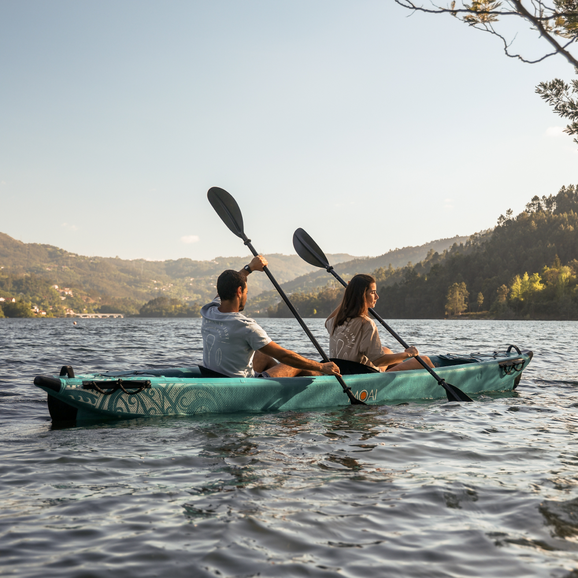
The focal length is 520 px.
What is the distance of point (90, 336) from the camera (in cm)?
2930

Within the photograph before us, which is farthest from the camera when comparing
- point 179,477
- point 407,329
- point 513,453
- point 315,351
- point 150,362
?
point 407,329

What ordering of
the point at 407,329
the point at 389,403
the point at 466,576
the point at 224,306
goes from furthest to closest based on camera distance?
the point at 407,329, the point at 389,403, the point at 224,306, the point at 466,576

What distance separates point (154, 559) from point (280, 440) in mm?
2453

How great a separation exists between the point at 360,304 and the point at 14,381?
6496mm

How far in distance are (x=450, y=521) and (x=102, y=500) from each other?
7.06 ft

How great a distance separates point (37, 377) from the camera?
16.0 feet

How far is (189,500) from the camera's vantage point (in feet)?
10.7

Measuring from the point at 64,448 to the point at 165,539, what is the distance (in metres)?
2.23

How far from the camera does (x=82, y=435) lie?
4.96 meters

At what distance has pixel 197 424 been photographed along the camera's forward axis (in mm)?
5441

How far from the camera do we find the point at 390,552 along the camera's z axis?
2639 mm

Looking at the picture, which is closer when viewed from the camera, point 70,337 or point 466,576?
point 466,576

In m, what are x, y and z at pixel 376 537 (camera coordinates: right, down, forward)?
(0.48, 1.35, 2.81)

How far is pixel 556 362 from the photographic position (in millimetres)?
13820

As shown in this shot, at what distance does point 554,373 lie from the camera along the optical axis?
11156mm

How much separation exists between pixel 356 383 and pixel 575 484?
3179 millimetres

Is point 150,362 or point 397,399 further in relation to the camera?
point 150,362

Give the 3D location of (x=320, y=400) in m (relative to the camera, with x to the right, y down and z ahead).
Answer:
(0.40, 1.40, 6.47)

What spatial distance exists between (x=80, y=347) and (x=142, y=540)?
18004 millimetres

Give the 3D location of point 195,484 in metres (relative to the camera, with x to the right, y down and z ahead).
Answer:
(-0.65, 1.36, 3.57)

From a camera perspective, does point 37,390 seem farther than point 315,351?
No

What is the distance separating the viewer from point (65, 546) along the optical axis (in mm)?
2637
